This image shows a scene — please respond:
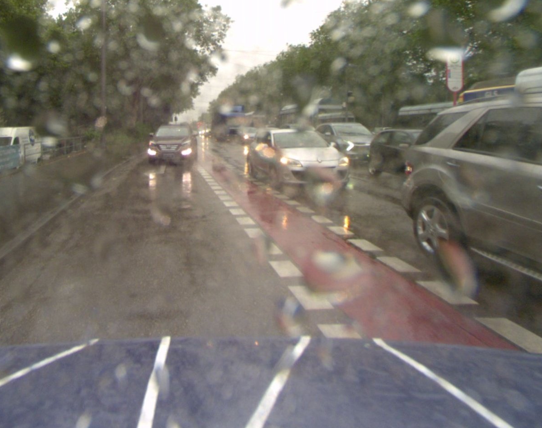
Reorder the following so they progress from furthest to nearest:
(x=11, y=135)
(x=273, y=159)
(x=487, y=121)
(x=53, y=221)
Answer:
1. (x=11, y=135)
2. (x=273, y=159)
3. (x=53, y=221)
4. (x=487, y=121)

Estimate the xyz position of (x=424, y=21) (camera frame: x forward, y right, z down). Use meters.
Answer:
(46.00, 15.70, -20.46)

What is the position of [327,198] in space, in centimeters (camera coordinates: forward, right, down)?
(992, 112, -37)

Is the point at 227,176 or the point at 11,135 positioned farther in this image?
the point at 11,135

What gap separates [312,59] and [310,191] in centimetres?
5800

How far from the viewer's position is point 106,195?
967cm

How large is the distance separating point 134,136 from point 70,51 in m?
10.2

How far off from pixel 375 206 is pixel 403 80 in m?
52.1

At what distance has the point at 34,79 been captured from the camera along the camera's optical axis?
95.5 feet

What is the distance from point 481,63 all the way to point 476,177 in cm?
4830

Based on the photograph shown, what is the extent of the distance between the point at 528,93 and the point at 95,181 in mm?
9891

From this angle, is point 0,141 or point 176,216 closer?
point 176,216

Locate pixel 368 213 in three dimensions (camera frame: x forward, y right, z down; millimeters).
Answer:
(8623, 1694, -75)

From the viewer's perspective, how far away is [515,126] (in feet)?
14.3

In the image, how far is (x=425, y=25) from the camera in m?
40.3

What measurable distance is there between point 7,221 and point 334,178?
269 inches

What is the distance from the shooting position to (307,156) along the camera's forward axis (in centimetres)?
999

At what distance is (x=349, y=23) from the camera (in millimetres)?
62764

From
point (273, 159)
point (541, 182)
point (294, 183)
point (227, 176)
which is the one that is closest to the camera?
point (541, 182)

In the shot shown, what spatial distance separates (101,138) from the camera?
75.7ft

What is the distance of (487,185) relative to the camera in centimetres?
439

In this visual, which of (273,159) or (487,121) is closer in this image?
(487,121)

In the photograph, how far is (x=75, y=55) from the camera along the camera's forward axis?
33.7 meters
